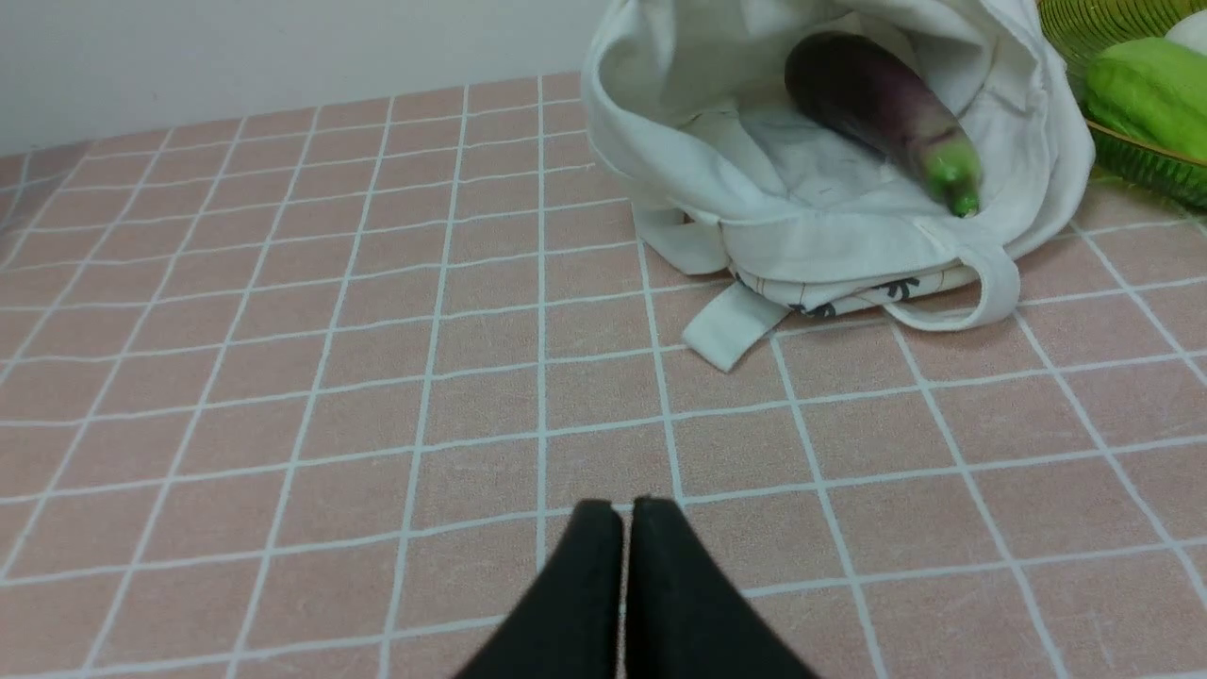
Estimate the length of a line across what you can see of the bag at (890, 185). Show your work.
True span ≈ 18.9 cm
Opposite edges: (620, 185), (1085, 185)
Span in pixels = 1085 − 620 = 465 px
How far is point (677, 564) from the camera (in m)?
0.095
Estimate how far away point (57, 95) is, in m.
0.531
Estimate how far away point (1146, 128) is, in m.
0.371
